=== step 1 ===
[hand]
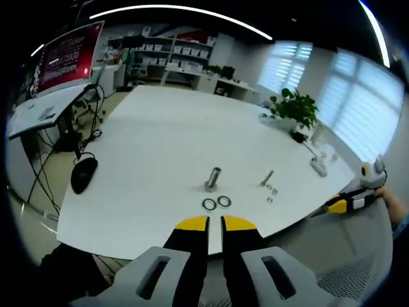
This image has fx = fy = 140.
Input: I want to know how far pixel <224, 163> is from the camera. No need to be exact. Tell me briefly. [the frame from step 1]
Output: Approximately 44 cm.
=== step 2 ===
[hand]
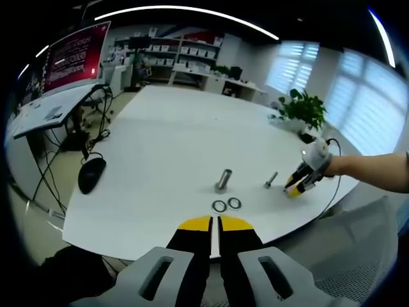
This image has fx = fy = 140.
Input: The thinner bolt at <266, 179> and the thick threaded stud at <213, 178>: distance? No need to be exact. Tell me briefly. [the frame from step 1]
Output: 19 cm or so.
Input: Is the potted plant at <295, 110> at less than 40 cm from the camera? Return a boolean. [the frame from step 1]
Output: false
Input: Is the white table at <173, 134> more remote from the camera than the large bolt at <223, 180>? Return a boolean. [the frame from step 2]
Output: true
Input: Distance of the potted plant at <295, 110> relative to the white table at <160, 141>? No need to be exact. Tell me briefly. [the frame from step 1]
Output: It's about 94 cm.
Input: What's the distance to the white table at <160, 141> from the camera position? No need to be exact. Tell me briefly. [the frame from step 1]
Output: Maybe 43 cm.
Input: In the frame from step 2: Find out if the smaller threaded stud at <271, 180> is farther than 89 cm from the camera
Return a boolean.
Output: false
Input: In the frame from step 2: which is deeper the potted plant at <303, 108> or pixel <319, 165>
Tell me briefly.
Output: The potted plant at <303, 108> is further away.
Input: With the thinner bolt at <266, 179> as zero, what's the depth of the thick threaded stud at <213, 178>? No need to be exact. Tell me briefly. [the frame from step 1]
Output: Something like -8 cm.
